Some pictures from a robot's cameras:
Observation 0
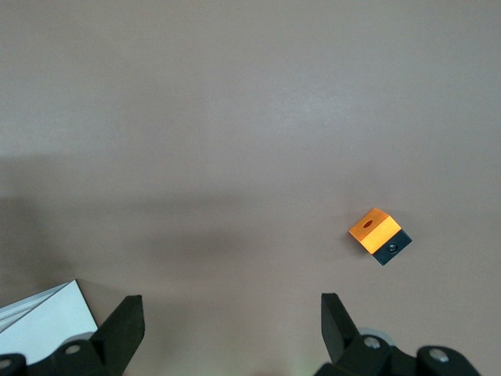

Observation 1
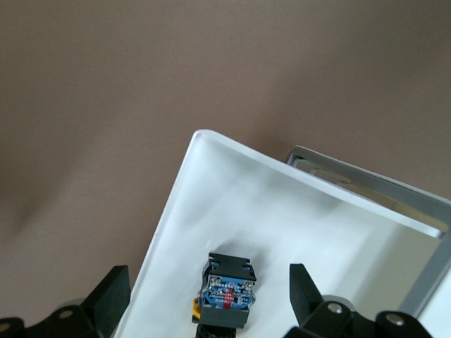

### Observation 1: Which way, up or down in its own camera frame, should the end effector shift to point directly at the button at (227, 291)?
Down.

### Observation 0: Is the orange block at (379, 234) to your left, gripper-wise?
no

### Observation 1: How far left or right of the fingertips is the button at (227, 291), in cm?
1.1 centimeters right to line up with the button at (227, 291).

